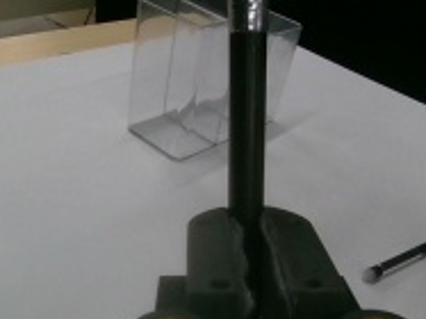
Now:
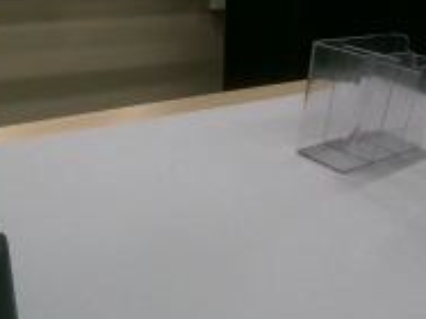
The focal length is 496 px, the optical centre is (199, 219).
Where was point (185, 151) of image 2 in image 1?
out of view
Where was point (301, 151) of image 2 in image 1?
[132, 128]
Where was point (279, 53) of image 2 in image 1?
out of view
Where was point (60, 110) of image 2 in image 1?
out of view
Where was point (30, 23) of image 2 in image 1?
out of view
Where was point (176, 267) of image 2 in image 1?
out of view
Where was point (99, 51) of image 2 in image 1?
out of view
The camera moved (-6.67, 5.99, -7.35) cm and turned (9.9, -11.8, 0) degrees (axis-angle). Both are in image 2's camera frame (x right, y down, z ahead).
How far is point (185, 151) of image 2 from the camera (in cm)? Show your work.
Same point in image 1: out of view, so can't triangulate
Depth by eye ~ 45.0 cm
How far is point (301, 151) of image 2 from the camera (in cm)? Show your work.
Same point in image 1: (132, 128)
Lens distortion: small
Without the rotation = (132, 128) rotated by (-9.9, 11.8, 0) degrees = (235, 215)
Parallax in x = 235 - 301 = -66 px
Pixels from centre = 235 - 199 = 36 px
Depth = (focal length * move right - pixels from centre * move ahead) / parallax = (496 * (-6.67) - 36 * (-7.35)) / (-66) = (-3308.32 - (-264.6)) / (-66) = -3043.72 / (-66) = 46.1 cm
